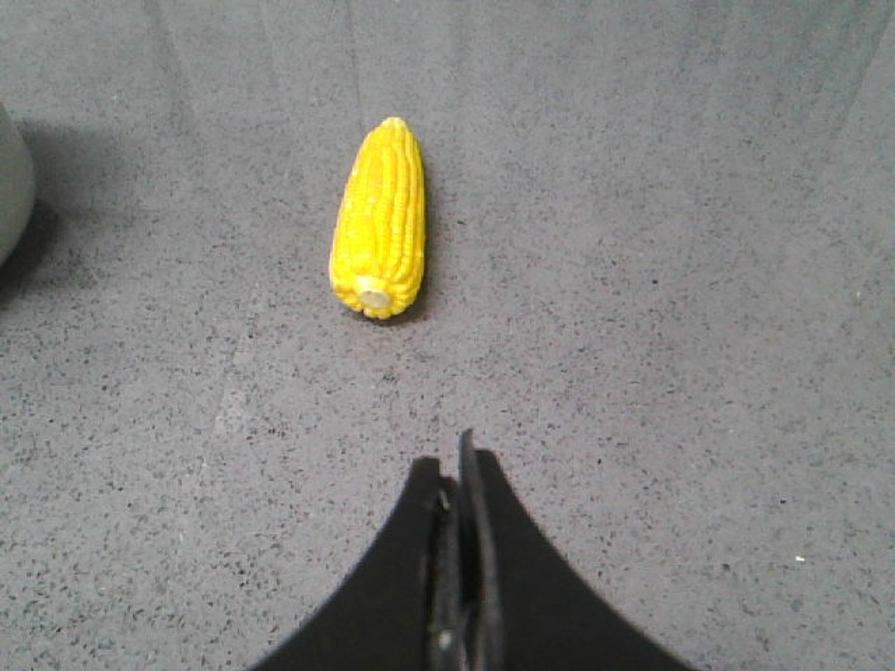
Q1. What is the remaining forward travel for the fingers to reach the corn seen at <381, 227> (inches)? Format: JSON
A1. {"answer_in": 10.6}

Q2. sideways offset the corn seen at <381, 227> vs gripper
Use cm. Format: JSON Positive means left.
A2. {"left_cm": 3.9}

